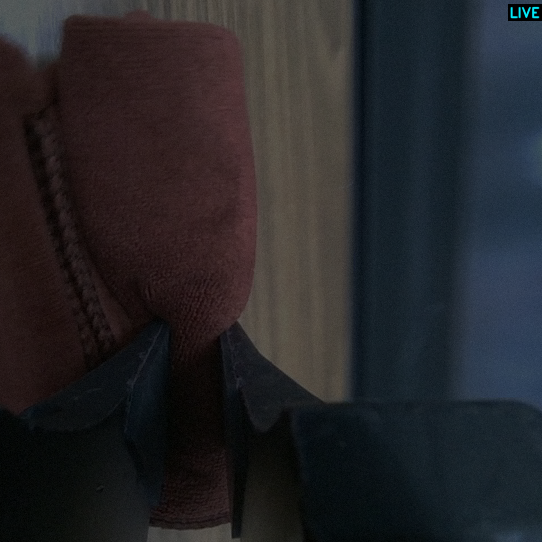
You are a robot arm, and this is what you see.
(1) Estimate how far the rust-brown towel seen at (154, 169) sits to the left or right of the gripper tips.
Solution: I'd say 1.0 cm to the left.
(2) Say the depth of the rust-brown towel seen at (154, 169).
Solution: I'd say 11.9 cm.
